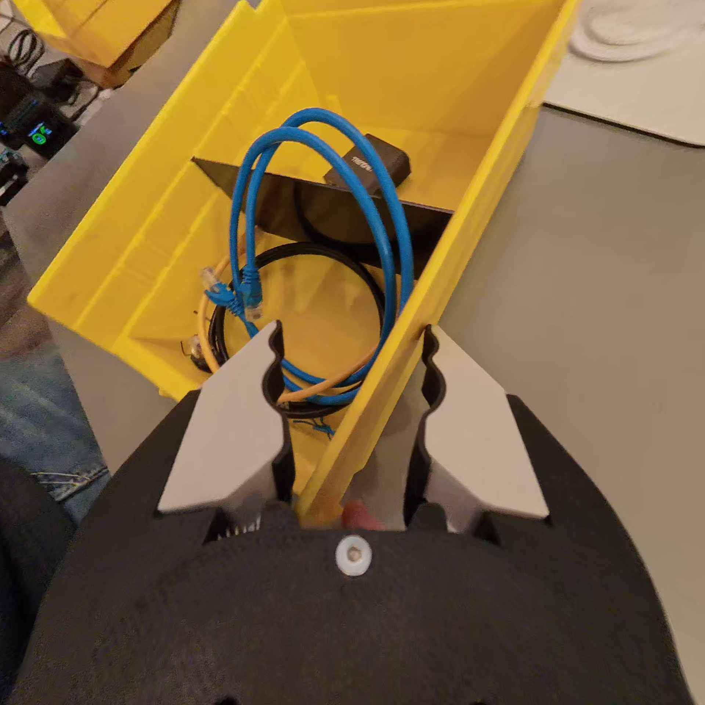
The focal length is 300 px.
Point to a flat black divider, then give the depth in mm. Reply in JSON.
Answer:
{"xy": [419, 217], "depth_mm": 150}

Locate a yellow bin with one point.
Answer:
[477,236]

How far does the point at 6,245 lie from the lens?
1.89m

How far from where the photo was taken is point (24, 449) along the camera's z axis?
28.1 cm

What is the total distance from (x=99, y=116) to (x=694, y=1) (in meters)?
0.69

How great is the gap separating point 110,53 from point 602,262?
2.602ft

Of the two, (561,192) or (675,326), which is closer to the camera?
(675,326)

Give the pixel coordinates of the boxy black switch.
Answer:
[392,162]

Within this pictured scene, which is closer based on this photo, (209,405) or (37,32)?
(209,405)

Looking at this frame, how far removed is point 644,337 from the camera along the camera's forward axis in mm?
164

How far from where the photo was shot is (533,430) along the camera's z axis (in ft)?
0.26

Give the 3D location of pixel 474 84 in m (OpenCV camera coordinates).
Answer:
(0.081, -0.179, 0.197)

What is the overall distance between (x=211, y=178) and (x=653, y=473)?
324 mm

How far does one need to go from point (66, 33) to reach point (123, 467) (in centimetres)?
75.9

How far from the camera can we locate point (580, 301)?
18.0 cm

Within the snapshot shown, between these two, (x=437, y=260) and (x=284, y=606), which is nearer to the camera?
(x=284, y=606)

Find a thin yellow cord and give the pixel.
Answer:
[324,389]

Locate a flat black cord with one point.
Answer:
[343, 252]

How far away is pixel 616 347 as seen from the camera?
0.17 meters

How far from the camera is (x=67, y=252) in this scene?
179 millimetres

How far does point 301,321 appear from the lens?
9.05 inches

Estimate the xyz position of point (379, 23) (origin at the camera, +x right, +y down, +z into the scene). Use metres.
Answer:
(0.018, -0.216, 0.194)
